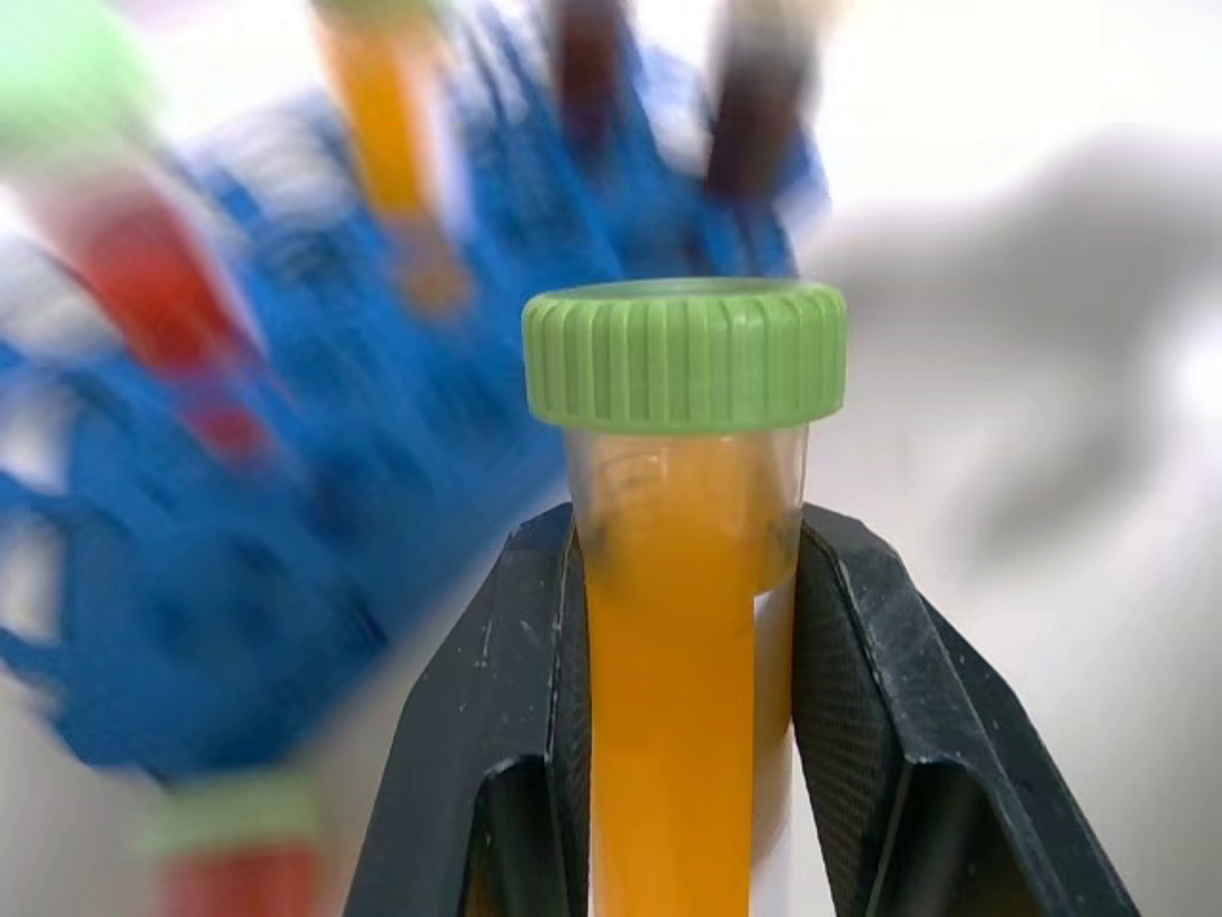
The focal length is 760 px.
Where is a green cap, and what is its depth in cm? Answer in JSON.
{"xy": [718, 354], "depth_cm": 6.7}
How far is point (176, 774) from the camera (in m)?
0.146
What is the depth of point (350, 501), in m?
0.174
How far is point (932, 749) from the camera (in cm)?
5.8
